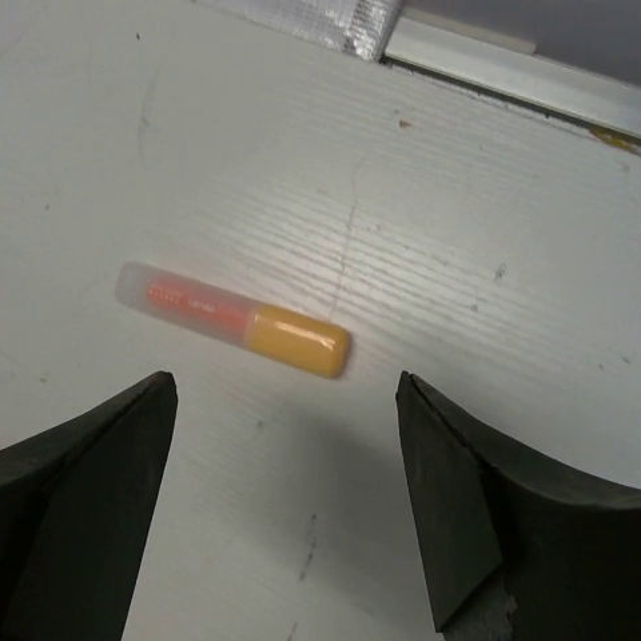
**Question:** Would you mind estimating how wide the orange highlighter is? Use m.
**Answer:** About 0.024 m

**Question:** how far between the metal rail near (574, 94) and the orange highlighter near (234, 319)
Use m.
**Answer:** About 0.186 m

